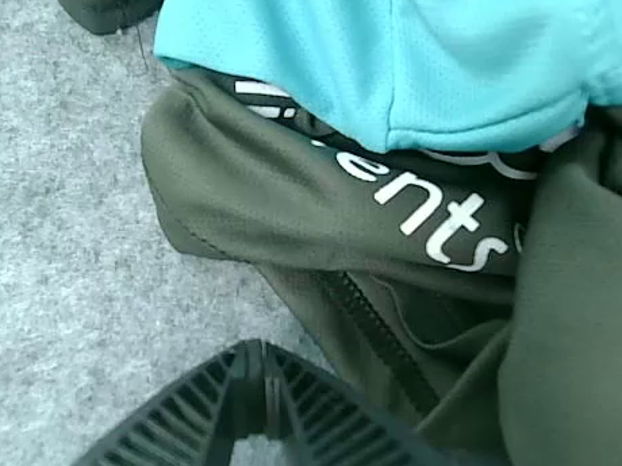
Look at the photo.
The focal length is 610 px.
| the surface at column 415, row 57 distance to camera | 12.2 centimetres |
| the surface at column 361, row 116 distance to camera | 12.6 centimetres |
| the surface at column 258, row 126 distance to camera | 13.3 centimetres |
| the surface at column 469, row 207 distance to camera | 12.9 centimetres |
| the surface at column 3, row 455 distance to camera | 14.4 centimetres |
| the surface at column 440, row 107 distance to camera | 12.2 centimetres |
